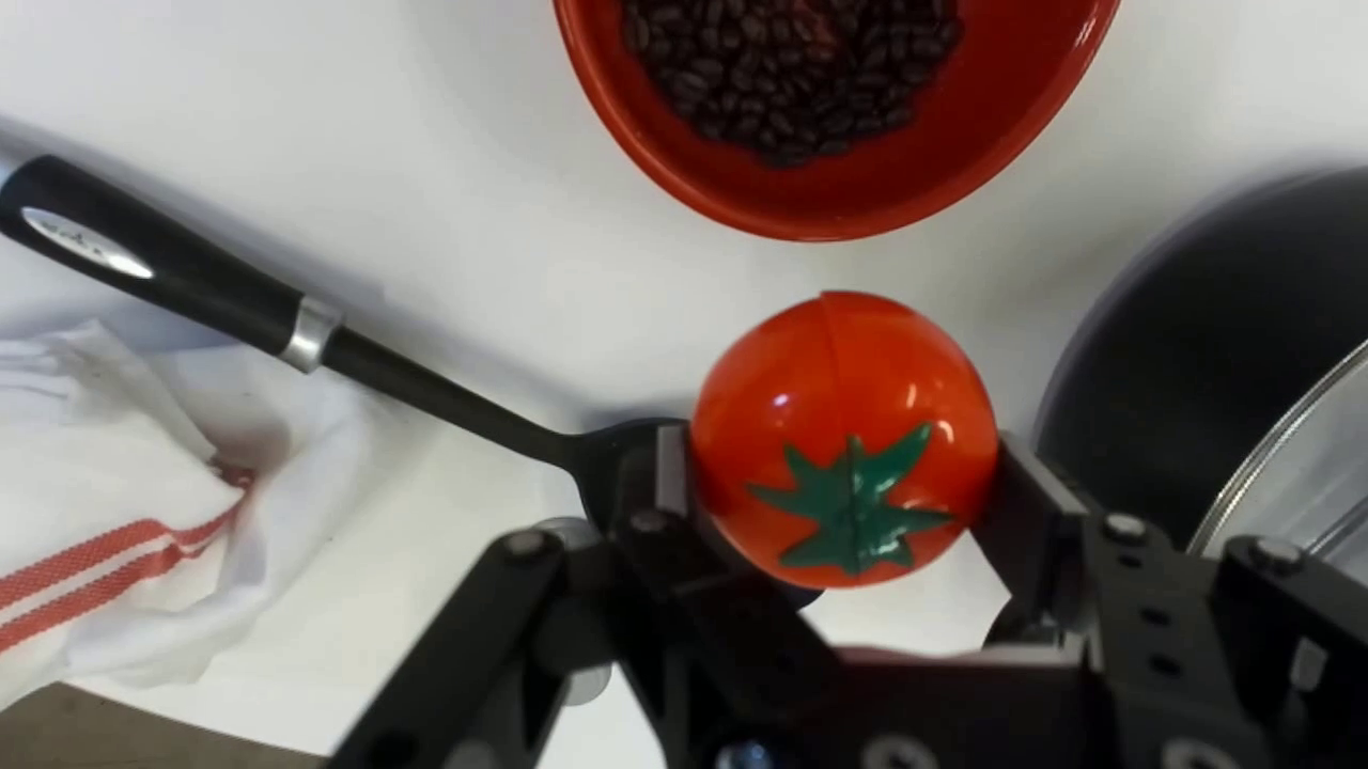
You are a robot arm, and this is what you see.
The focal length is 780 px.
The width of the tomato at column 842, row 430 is 5.8 cm.
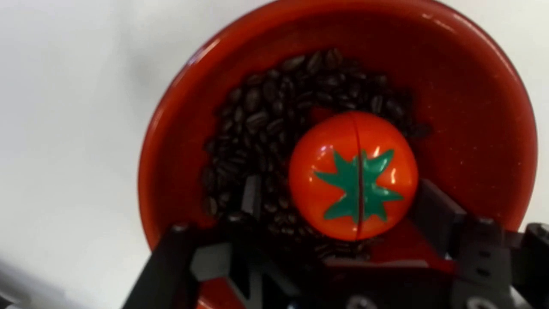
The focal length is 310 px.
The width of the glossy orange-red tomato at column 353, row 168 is 5.4 cm.
